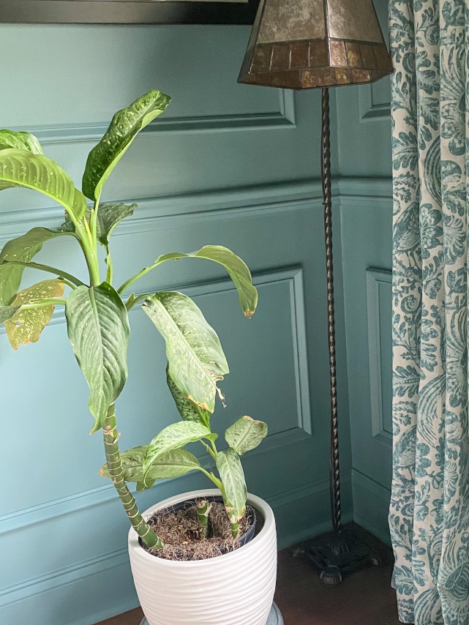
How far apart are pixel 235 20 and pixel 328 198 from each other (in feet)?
1.65

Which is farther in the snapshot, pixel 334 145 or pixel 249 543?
pixel 334 145

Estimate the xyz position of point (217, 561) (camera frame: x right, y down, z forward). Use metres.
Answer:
(-0.03, 0.51, 1.53)

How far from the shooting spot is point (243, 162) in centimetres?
192

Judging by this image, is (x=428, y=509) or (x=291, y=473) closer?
(x=428, y=509)

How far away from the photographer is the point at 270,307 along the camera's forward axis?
2.01m

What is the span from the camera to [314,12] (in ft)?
4.83

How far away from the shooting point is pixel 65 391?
1.80 meters

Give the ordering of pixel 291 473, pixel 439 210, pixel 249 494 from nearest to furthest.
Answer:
1. pixel 439 210
2. pixel 249 494
3. pixel 291 473

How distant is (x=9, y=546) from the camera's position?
1.80m

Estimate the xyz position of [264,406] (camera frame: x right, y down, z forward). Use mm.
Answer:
(83, 259, 2053)

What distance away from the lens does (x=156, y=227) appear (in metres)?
1.83

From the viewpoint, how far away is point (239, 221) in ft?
6.34

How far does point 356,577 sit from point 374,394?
0.49 m

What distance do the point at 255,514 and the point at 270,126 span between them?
0.98 meters

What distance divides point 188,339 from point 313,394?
81cm

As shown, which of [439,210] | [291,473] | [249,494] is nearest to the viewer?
[439,210]

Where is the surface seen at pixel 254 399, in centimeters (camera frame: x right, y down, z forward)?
(5, 24, 203)

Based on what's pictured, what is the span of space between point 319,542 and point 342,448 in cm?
28

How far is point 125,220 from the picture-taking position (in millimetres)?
1791

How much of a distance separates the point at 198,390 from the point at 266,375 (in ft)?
2.34

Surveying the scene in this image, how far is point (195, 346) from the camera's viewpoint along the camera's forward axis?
4.55 feet

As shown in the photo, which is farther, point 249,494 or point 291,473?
point 291,473
